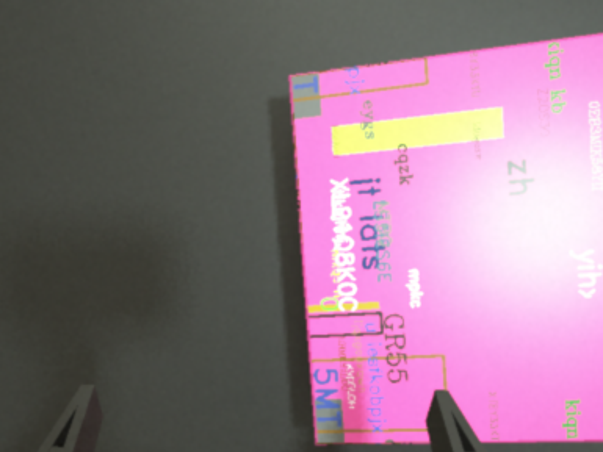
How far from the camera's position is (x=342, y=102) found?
175 mm

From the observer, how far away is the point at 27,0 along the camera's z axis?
0.22m

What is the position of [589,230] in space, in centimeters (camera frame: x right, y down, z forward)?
(7.9, 0.2, 16.6)

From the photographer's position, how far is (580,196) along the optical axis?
167 mm

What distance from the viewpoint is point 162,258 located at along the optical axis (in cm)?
21.1

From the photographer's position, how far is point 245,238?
0.681 feet

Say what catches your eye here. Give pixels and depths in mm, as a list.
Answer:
- box (470, 243): 170 mm

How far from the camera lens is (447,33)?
20.2 cm

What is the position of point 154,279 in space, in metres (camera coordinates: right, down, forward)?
(-0.055, 0.020, 0.211)

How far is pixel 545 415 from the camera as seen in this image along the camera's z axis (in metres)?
0.17

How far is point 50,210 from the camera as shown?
21.6 centimetres
